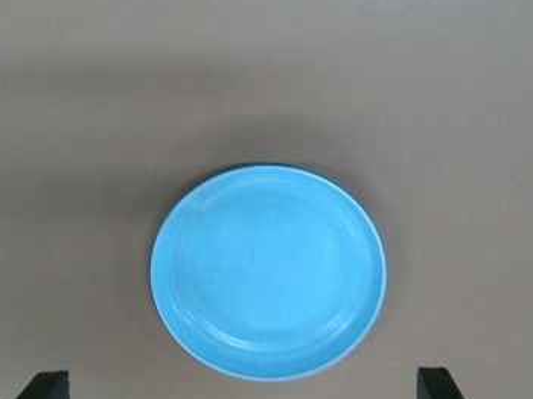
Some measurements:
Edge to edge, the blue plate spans 7.7in.
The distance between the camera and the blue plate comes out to 20.1in.
